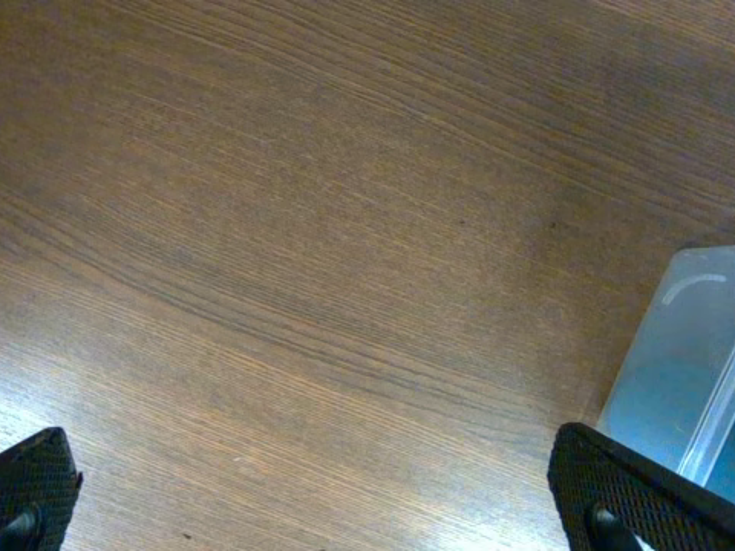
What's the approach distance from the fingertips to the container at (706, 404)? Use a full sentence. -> The approach depth from the fingertips to the container at (706, 404) is about 0.092 m.
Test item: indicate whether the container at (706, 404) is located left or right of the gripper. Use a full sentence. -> To center on the container at (706, 404), the arm must translate right.
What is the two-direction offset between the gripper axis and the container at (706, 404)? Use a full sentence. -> The gripper should go 0.165 m to the right and 0.068 m down.
